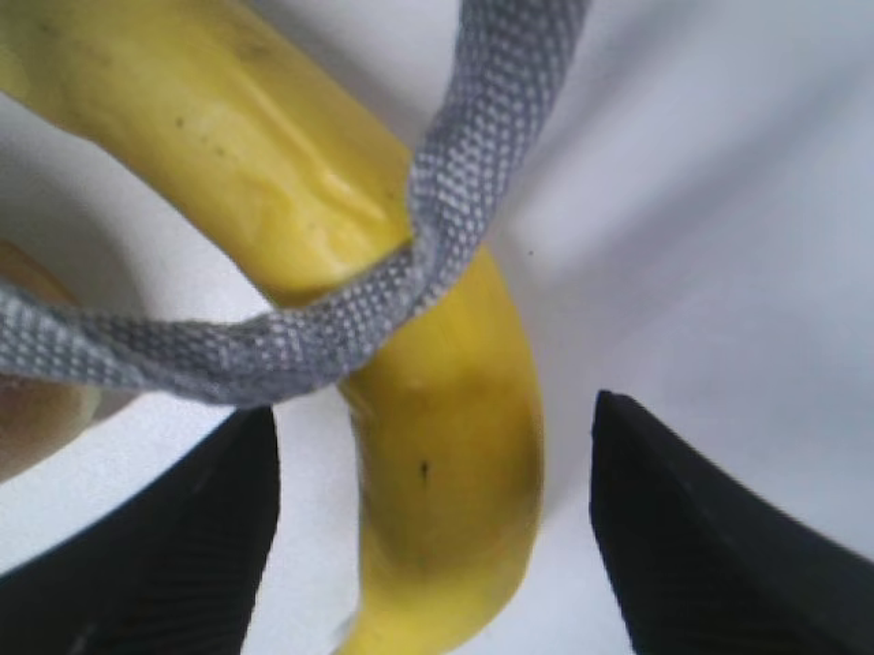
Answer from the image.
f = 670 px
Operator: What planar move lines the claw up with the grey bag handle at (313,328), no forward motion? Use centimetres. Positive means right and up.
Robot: (-1.9, 2.6)
